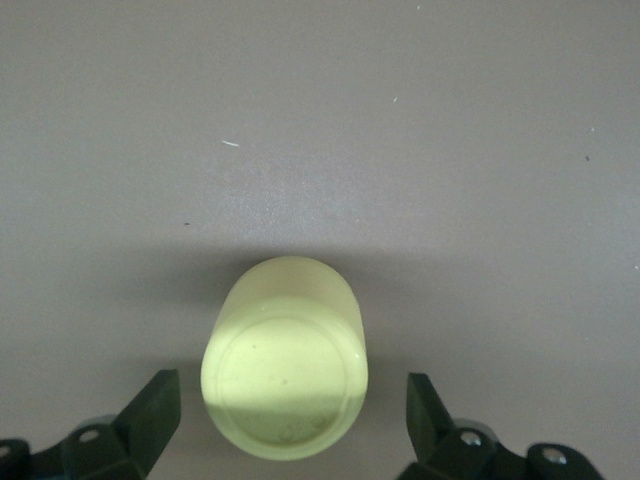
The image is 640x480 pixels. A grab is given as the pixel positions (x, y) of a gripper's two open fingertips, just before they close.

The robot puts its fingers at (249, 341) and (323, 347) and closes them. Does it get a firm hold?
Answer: No

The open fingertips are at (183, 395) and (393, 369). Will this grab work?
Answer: Yes

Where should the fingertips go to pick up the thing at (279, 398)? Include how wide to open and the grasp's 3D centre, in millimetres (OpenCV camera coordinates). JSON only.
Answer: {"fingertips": [[188, 334], [384, 358]], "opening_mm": 79, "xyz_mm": [-14, 42, 155]}

